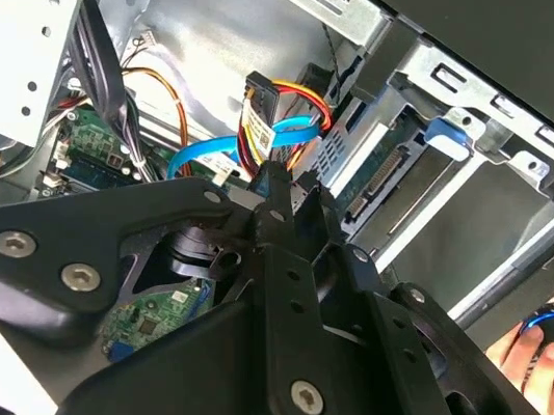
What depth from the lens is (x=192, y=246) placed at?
0.363 ft

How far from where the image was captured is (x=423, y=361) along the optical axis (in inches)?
3.31

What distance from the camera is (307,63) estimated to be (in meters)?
0.296

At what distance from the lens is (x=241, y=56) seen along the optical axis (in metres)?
0.292

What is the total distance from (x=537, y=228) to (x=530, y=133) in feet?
0.159

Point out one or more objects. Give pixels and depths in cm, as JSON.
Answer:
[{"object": "perforated cage", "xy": [473, 103], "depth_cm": 14.1}]

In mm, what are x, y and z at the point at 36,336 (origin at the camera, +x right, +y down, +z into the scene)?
(-38, 20, 63)

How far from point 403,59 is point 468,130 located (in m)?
0.042

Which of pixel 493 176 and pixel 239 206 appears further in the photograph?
pixel 493 176

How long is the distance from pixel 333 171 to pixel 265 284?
111 millimetres

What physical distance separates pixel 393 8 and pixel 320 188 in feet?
0.209

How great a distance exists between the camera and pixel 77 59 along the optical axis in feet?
0.595

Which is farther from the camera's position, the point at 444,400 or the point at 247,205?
the point at 247,205

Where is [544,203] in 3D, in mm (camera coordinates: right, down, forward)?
(119, -2, 186)

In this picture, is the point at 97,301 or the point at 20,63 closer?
the point at 97,301

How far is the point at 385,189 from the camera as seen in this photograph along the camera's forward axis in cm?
17.6

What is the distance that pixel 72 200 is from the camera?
83 mm

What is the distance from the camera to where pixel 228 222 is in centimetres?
11.6
